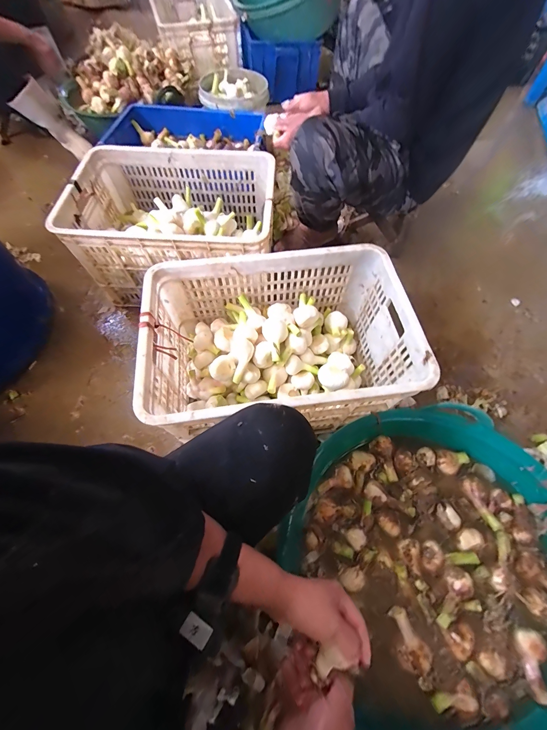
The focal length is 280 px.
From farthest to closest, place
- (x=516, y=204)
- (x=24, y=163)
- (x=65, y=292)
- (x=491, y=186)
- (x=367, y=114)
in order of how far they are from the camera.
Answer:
(x=491, y=186) → (x=24, y=163) → (x=516, y=204) → (x=65, y=292) → (x=367, y=114)

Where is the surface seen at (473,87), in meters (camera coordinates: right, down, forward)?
(0.415, -0.577, 0.578)

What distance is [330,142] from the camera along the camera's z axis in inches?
21.57

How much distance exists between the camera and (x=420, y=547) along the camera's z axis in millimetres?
541

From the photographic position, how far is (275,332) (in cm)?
65.3

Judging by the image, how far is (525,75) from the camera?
156.1cm

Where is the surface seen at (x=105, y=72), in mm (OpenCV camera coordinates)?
(-652, -1136, 1082)

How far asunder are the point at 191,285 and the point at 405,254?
2.674 feet

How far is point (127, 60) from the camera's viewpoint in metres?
1.088

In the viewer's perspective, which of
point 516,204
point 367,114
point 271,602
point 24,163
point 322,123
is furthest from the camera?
point 24,163

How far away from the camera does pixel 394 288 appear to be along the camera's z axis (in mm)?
598

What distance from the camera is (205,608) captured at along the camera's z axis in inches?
11.94

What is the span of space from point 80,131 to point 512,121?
2.350m

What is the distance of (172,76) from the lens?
47.14 inches

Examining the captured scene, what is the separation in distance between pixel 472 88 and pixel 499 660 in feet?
3.512

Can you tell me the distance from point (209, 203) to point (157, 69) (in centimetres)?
76.6

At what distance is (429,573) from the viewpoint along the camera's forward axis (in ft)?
1.714

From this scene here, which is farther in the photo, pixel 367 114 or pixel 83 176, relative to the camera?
pixel 83 176

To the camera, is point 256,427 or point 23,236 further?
point 23,236

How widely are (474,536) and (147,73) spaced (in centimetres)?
184.3

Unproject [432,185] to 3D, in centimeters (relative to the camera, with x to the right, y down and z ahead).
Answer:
(44.5, -50.1, 77.8)

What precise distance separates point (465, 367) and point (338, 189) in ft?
2.035

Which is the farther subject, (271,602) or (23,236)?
(23,236)
